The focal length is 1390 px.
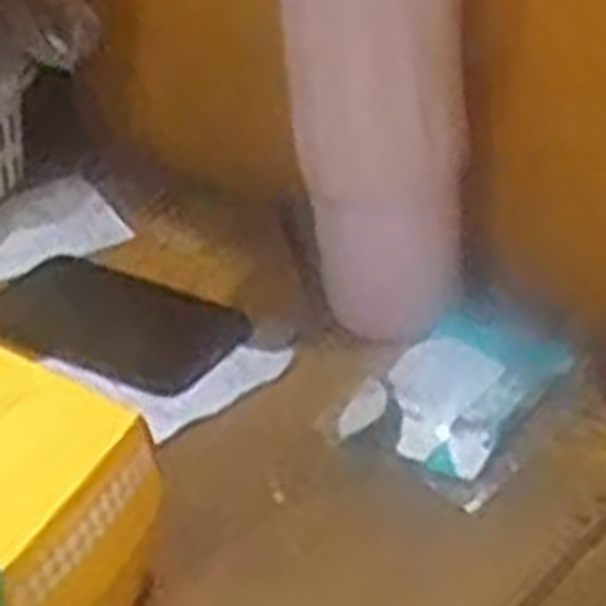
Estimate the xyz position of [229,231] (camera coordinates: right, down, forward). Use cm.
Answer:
(-4.5, -4.4, 84.1)

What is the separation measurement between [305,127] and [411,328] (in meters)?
0.116

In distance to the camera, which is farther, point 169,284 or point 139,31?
point 139,31

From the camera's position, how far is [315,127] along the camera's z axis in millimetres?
674

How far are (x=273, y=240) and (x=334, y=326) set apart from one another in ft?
0.352

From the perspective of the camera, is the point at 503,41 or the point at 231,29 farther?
the point at 231,29

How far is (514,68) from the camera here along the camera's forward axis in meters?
0.704

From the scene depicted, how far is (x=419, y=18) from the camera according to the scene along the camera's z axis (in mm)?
629

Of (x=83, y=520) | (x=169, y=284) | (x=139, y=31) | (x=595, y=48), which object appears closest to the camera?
(x=83, y=520)

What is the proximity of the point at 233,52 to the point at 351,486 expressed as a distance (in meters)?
0.347

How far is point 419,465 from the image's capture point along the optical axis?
0.637 meters

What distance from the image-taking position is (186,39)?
87.8 centimetres

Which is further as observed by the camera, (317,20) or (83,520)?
(317,20)

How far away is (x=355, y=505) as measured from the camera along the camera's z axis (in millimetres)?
624

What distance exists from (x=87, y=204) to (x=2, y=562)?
44.4 cm

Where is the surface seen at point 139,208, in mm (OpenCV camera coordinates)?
(-104, -60, 881)

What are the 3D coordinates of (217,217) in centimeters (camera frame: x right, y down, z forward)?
(-5.3, -5.3, 85.7)

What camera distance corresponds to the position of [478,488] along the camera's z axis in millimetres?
622

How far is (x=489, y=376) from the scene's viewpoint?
676 millimetres

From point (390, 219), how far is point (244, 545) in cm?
17.6

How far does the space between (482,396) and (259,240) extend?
0.213 metres

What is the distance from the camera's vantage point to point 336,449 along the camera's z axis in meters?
0.658

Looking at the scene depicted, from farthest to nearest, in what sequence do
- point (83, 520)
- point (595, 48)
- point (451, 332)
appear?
point (451, 332) → point (595, 48) → point (83, 520)
